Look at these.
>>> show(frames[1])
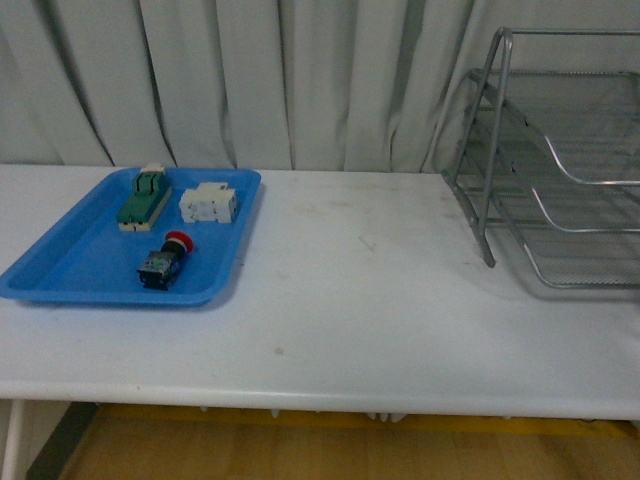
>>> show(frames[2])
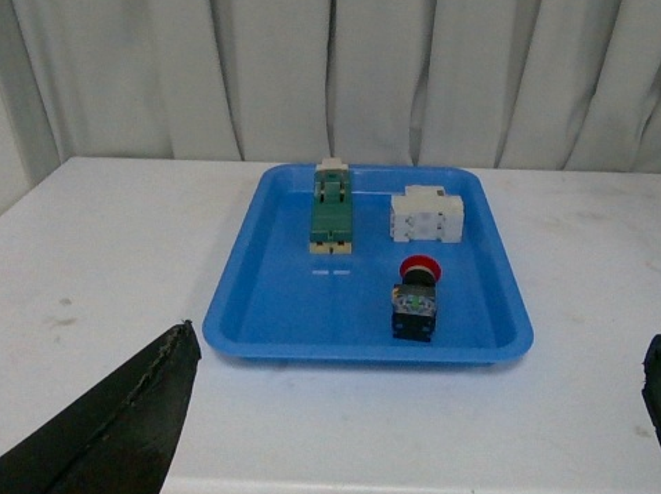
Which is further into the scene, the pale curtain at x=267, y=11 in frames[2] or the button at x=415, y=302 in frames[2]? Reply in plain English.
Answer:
Looks like the pale curtain.
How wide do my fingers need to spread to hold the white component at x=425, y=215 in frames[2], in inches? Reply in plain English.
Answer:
Best guess: 3.0 inches.
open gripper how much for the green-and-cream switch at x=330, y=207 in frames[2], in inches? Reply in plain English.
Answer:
That'd be about 1.6 inches.
